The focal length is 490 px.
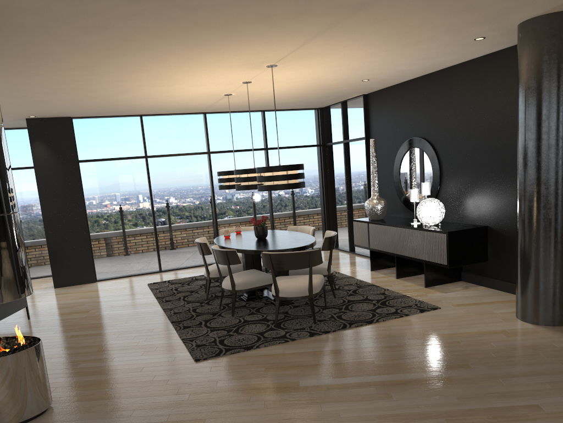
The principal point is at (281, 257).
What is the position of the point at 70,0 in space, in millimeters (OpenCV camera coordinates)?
(-1278, -1557, 2942)

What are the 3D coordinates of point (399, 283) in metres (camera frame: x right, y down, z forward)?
(1.59, 0.34, 6.56)

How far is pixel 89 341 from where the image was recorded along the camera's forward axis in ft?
17.0

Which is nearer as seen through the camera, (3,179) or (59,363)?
(3,179)

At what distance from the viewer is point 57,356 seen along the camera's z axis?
15.7ft

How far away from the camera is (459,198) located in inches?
247

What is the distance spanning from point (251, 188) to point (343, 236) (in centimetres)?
367

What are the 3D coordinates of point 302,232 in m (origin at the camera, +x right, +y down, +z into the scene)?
(0.30, -0.37, 7.05)

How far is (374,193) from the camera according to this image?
24.2 feet

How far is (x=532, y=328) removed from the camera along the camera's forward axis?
178 inches

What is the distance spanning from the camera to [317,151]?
9492 millimetres

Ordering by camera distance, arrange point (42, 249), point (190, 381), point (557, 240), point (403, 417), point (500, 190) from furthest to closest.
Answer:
point (42, 249) > point (500, 190) > point (557, 240) > point (190, 381) > point (403, 417)

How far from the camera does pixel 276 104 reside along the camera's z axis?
27.3 ft

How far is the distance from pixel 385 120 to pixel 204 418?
5728 millimetres

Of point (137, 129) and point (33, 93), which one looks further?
point (137, 129)

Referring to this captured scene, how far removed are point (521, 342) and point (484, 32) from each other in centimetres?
286

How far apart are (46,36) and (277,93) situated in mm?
4004

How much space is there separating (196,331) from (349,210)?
4.63 metres

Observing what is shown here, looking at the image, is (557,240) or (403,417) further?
(557,240)

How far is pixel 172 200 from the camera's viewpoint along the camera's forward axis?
8.65 m

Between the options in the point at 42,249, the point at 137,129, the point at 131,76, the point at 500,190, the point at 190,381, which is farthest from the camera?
the point at 42,249

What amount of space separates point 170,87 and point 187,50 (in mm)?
1811

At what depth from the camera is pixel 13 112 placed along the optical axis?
22.7ft
